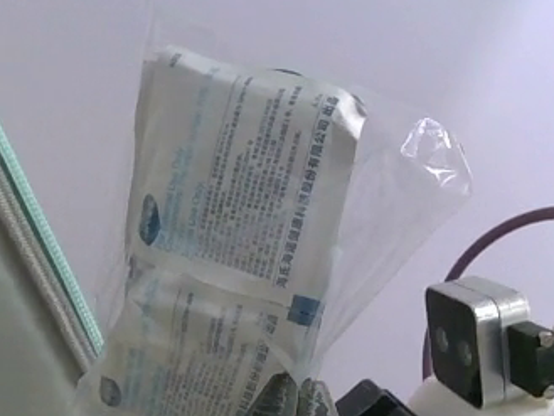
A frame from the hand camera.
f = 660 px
**How far off is the surface at (347,268) from whoever took this picture? Answer in a sentence.**
Its depth is about 6.1 inches.

**How far off is the surface at (2,320) from whoever took this picture? Answer in a sentence.**
Its depth is about 7.6 inches.

**How far off is the surface at (79,248) from whoever took this picture? Answer in a sentence.**
Its depth is about 29.4 inches.

**How far off is the surface at (517,256) from whoever took this picture? Answer in a sentence.**
Its depth is about 28.5 inches.

**How far off is the surface at (364,110) from whoever took this picture? Answer in a sentence.**
Its depth is about 6.0 inches.

